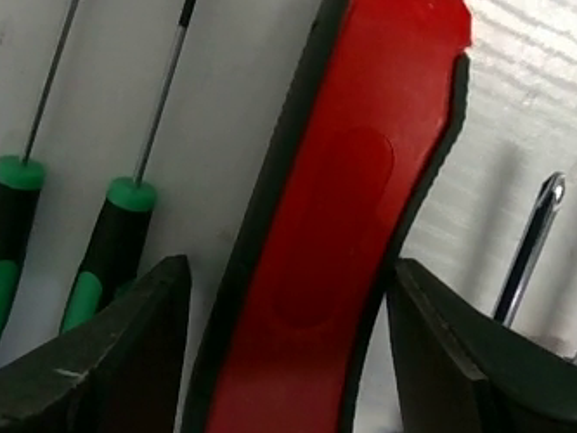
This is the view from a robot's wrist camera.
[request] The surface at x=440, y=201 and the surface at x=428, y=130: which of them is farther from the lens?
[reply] surface at x=440, y=201
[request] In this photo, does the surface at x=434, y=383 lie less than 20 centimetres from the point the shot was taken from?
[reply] Yes
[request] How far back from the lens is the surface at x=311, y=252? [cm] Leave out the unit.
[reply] 12.8
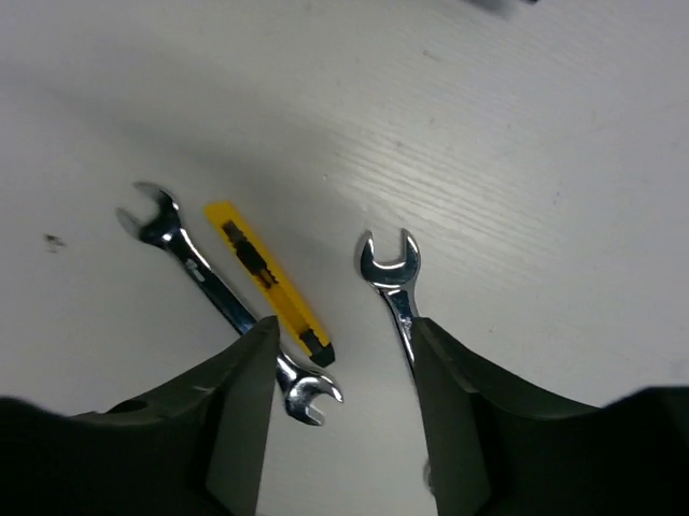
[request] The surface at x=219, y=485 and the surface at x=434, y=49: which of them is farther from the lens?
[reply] surface at x=434, y=49
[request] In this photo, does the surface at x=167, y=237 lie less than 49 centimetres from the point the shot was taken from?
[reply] Yes
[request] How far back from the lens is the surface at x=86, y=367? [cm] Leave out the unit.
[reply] 22.4
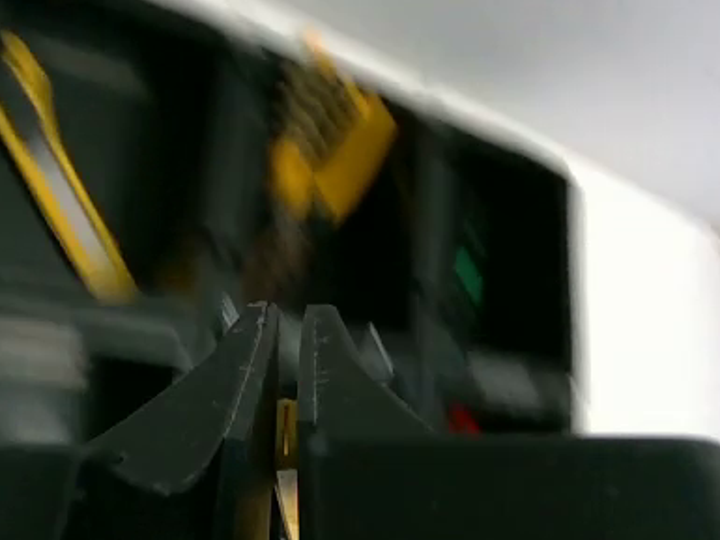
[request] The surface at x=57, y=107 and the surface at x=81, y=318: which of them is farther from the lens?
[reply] surface at x=57, y=107
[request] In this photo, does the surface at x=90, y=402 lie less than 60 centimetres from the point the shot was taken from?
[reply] Yes
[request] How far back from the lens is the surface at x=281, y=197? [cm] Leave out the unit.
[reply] 37.1
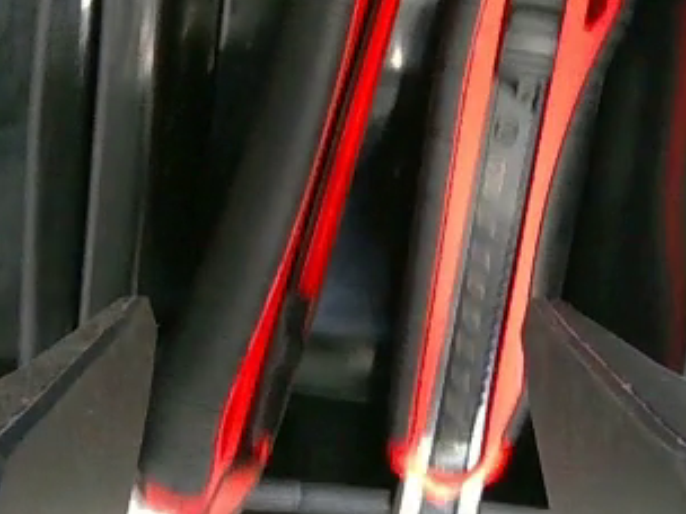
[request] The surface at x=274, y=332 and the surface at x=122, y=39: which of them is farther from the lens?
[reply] surface at x=274, y=332
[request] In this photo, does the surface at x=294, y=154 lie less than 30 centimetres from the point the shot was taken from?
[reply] Yes
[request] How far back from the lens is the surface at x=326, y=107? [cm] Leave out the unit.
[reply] 18.1
